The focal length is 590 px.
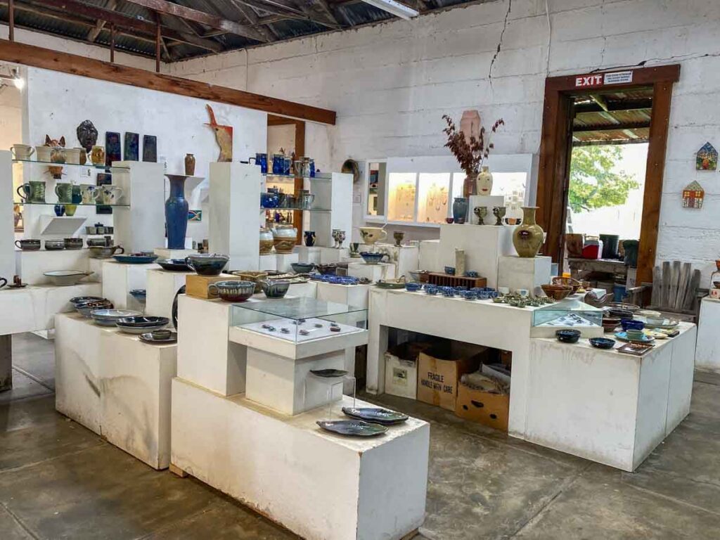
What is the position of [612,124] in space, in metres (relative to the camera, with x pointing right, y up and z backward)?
(3.86, 2.22, -9.01)

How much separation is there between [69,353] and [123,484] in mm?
1167

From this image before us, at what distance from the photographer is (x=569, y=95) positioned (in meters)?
6.33

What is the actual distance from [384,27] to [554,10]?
2285 millimetres

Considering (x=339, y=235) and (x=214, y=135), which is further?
(x=214, y=135)

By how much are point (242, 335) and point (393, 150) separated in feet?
17.9

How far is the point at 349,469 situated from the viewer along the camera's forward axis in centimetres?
220

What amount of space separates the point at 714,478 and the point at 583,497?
82cm

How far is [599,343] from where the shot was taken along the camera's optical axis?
3293 mm

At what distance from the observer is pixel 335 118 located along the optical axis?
27.3 feet

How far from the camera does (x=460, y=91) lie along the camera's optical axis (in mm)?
7027

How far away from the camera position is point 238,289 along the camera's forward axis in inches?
110

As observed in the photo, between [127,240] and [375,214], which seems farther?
[375,214]

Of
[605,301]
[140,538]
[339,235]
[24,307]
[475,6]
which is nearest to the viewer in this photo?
[140,538]

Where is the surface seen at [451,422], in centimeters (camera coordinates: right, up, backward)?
(59, -99, -382)

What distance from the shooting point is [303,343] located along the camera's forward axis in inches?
96.7

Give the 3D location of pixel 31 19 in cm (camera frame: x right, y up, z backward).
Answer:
(-495, 378, -889)

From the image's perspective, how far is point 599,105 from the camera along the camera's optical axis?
7727 millimetres

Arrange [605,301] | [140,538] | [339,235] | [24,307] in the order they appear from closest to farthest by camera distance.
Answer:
[140,538] → [24,307] → [605,301] → [339,235]

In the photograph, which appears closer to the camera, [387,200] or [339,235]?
[339,235]

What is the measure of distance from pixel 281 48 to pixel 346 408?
7574 millimetres

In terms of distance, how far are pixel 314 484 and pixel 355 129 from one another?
21.1ft

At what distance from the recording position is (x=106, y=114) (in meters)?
6.39
